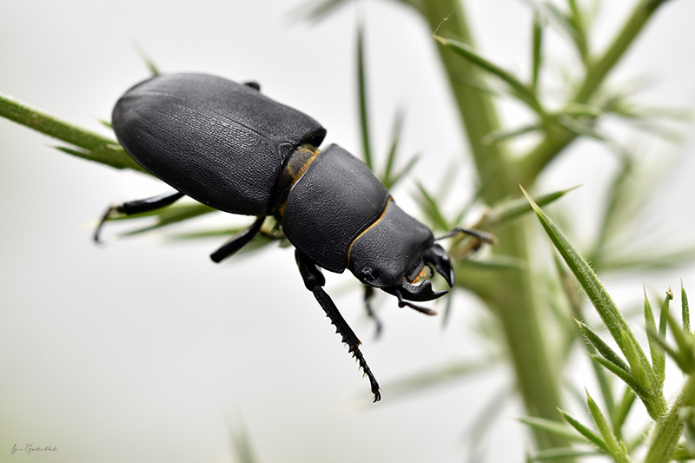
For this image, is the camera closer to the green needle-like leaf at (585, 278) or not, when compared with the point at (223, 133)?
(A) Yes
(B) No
A
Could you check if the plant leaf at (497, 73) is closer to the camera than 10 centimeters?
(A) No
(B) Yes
B
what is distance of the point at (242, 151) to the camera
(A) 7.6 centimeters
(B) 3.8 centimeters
A
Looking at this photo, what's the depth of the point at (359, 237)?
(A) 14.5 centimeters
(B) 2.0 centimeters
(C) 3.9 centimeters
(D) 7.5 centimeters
D
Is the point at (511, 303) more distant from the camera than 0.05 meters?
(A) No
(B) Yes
B
